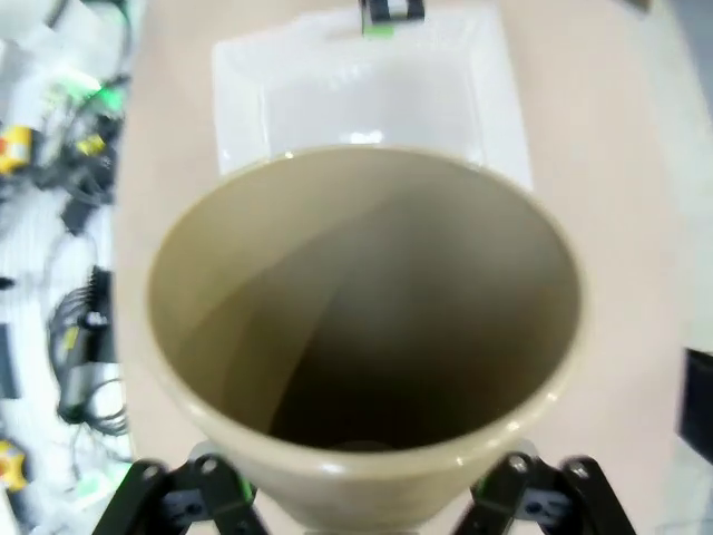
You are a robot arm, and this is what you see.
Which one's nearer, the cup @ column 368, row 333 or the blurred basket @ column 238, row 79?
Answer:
cup
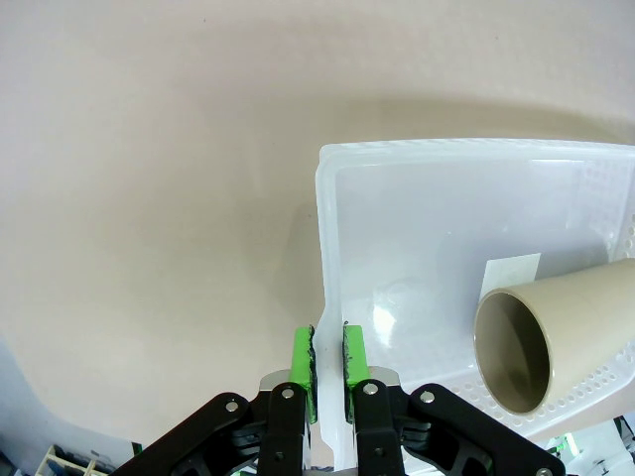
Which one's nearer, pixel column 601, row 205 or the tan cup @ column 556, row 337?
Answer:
tan cup @ column 556, row 337
